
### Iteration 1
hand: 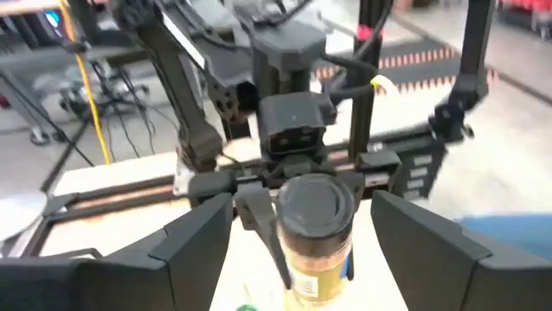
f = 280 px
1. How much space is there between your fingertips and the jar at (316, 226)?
1.4 inches in a straight line.

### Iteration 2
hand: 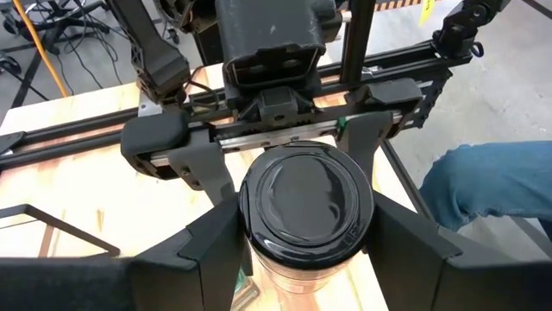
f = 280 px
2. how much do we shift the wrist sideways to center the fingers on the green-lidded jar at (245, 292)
2.3 inches left, approximately.

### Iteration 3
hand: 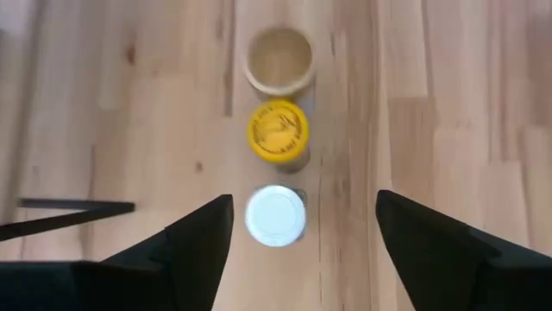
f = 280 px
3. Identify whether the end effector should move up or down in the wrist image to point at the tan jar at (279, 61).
Needs to go up.
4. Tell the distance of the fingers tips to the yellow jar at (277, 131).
approx 4.4 inches

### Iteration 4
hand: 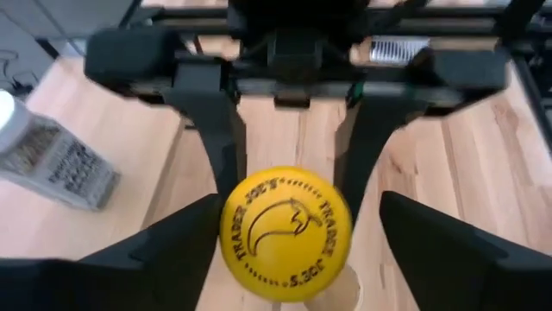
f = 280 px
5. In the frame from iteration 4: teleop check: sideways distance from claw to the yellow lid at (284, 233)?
It comes to 0.3 inches left.
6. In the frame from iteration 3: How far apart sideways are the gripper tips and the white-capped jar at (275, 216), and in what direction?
0.5 inches left or so.
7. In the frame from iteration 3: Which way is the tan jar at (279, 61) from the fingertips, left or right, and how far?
Around 0.4 inches left.
